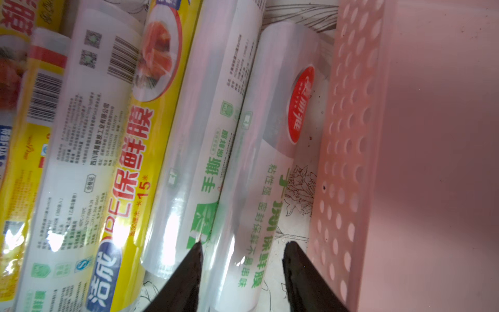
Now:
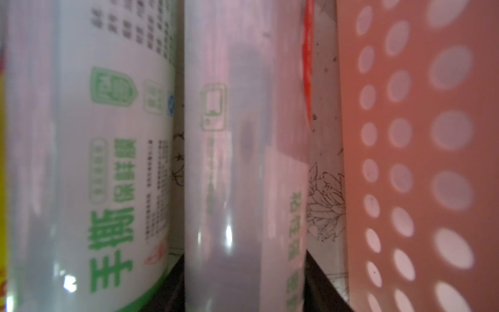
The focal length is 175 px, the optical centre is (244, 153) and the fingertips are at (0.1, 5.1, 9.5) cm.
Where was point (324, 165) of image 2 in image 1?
[311, 168]
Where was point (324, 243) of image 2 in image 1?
[304, 216]
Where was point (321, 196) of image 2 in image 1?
[306, 186]
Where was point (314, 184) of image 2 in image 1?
[303, 178]
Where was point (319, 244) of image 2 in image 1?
[301, 216]
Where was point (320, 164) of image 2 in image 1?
[309, 167]
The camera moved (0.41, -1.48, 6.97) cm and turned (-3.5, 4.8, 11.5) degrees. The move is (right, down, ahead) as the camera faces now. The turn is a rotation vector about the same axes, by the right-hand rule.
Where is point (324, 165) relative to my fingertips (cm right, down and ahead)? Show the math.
Match in image 1: (311, 168)
Lens distortion: small
With the camera's turn undone = (311, 168) rotated by (3.5, -4.8, -11.5) degrees = (295, 145)
Parallax in x = 295 − 324 = -29 px
Pixels from centre = 295 − 244 = 51 px
Depth = (focal length × move right − pixels from centre × move ahead) ÷ parallax = (175 × 0.41 − 51 × 6.97) ÷ (-29) = (71.75 − 355.47) ÷ (-29) = -283.72 ÷ (-29) = 9.8 cm
Right of the camera = (x − centre x) × depth ÷ focal length = (324 − 244) × 9.8 ÷ 175 = 4.5 cm
Down from the camera = (y − centre y) × depth ÷ focal length = (165 − 153) × 9.8 ÷ 175 = 0.7 cm
From the fingertips = (right, down, depth) − fingertips = (4.5, 0.7, 9.8) − (0.1, 5.1, 9.5) = (4.4, -4.4, 0.3) cm
If I closed now, would that point be between the fingertips? no
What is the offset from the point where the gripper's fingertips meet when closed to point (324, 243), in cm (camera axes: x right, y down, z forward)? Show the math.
Match in image 1: (304, 216)
Lens distortion: small
With the camera's turn undone = (304, 216) rotated by (3.5, -4.8, -11.5) degrees = (297, 192)
Parallax in y = 192 − 243 = -51 px
Pixels from centre = 192 − 153 = 39 px
Depth = (focal length × move down − pixels from centre × move ahead) ÷ parallax = (175 × (-1.48) − 39 × 6.97) ÷ (-51) = (-259 − 271.83) ÷ (-51) = -530.83 ÷ (-51) = 10.4 cm
Right of the camera ≈ 4.7 cm
Down from the camera ≈ 5.0 cm
From the fingertips = (right, down, depth) − fingertips = (4.7, 5.0, 10.4) − (0.1, 5.1, 9.5) = (4.6, -0.1, 0.9) cm
If I closed now, would that point be between the fingertips? maybe
